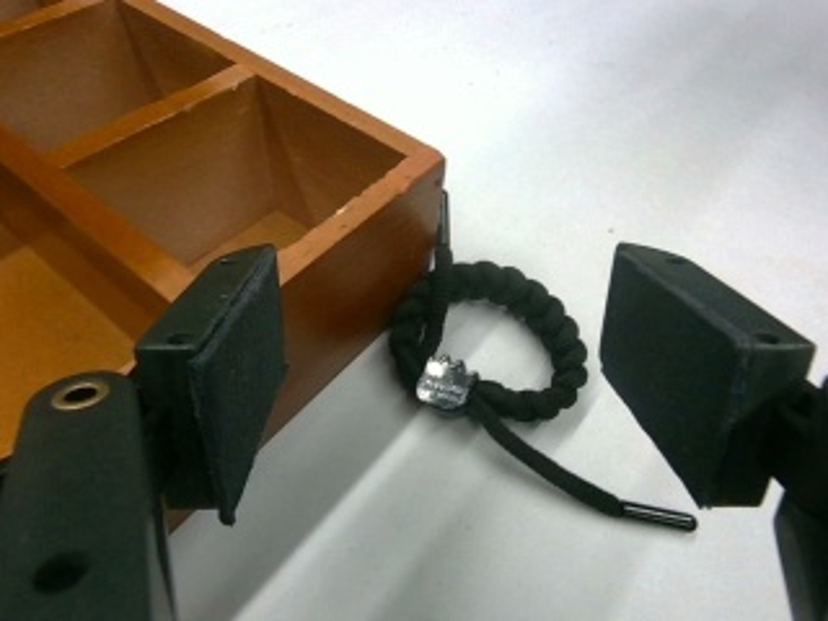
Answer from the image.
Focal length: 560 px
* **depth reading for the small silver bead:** 14 centimetres
